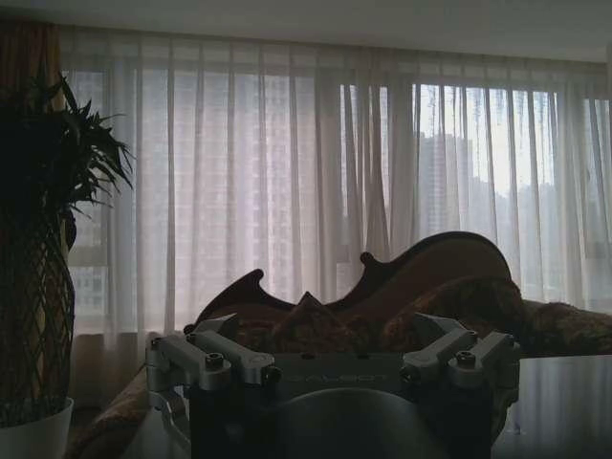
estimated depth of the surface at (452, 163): 8.6 ft
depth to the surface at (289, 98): 8.1 ft
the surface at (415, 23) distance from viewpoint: 6.9 ft
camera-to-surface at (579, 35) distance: 7.2 ft
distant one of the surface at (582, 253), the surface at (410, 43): the surface at (582, 253)
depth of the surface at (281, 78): 8.1 ft
